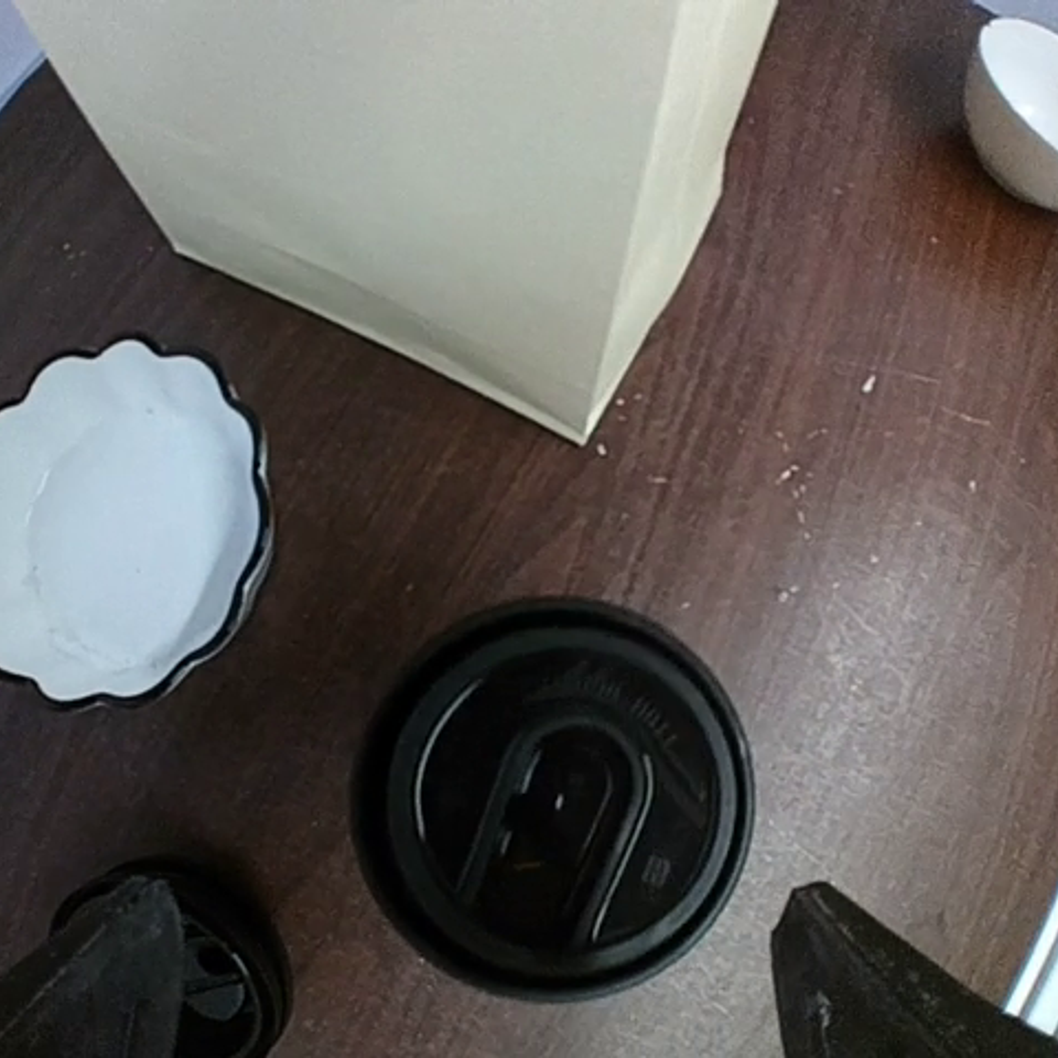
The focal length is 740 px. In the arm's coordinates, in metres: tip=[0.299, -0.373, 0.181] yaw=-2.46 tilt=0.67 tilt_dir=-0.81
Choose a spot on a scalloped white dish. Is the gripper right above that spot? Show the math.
Scalloped white dish: at (111, 512)
Where the gripper would land: (507, 810)
Offset right in the image ≈ -0.159 m
Offset up in the image ≈ 0.111 m
Image right, in the arm's axes = (cos(yaw), sin(yaw)) = (cos(-2.46), sin(-2.46)) = (-0.777, -0.630)
Image up, in the arm's axes = (-sin(yaw), cos(yaw)) = (0.630, -0.777)
Move = offset right × image right + offset up × image up = -0.159 × (-0.777, -0.630) + 0.111 × (0.630, -0.777) = (0.193, 0.014) m
New position = tip + move = (0.299, -0.373) + (0.193, 0.014) = (0.492, -0.359) m
Length of the move = √(0.193² + 0.014²) = 0.194 m
Lined up (within 0.02 m)? 0.194 ≥ 0.02, so no
